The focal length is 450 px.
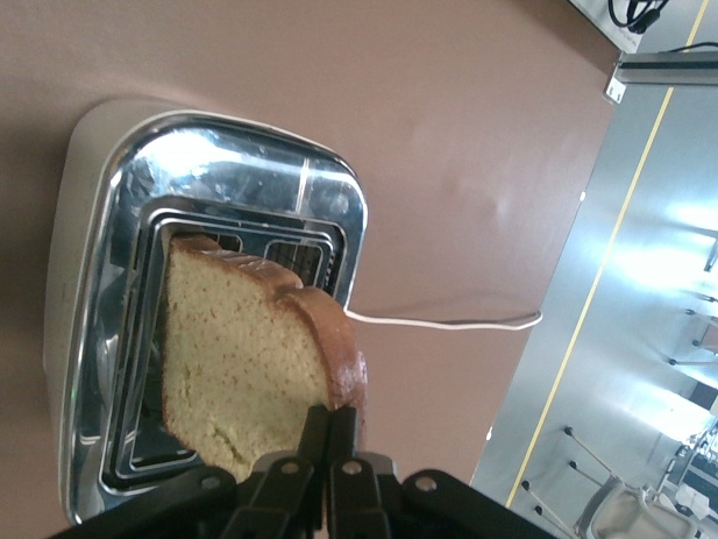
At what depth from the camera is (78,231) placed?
225 millimetres

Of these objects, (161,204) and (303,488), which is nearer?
(303,488)

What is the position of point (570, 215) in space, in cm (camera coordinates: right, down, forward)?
(36.7, -9.3, 77.2)

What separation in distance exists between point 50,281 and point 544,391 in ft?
9.601

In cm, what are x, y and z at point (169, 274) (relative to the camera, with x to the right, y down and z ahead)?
(-9.4, 0.2, 22.3)

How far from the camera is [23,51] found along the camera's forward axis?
302mm

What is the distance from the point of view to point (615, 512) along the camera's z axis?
2741 millimetres

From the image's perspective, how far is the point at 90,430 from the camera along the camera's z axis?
0.227 meters

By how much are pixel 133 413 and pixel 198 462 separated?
55mm

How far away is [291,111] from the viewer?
0.422 m

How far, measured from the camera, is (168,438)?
262 millimetres

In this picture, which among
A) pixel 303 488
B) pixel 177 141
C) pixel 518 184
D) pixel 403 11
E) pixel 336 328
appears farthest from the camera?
pixel 518 184

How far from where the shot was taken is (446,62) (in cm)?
50.8

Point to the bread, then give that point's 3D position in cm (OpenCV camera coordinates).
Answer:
(241, 362), at (-4.9, 3.9, 19.0)

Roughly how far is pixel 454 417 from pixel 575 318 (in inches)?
88.37

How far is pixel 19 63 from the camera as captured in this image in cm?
30.3

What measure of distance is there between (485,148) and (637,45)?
35.0cm

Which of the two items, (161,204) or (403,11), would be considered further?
(403,11)
